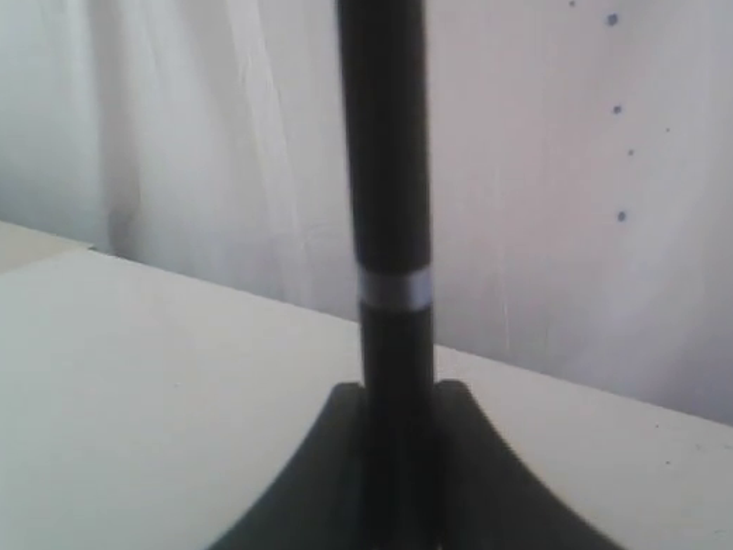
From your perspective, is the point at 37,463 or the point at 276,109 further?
the point at 276,109

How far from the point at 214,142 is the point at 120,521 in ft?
2.162

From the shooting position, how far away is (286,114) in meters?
0.953

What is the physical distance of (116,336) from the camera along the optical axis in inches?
34.92

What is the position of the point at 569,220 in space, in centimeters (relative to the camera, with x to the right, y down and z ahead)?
(21.5, -5.8, 72.9)

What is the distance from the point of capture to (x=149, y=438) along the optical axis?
2.185ft

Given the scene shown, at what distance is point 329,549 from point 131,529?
0.538 meters

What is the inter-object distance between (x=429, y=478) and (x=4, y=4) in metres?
1.537

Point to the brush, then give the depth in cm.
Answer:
(381,154), 8.1 cm

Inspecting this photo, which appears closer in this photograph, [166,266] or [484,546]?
[484,546]

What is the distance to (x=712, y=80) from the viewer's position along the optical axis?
0.583 m

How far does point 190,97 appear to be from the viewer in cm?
108.3

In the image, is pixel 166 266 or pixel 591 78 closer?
pixel 591 78

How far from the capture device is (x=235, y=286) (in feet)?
3.917

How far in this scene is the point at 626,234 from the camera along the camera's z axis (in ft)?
2.260

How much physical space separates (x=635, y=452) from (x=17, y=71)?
136.8 cm

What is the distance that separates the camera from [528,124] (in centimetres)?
72.0

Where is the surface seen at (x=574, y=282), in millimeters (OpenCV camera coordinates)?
(227, 8, 751)
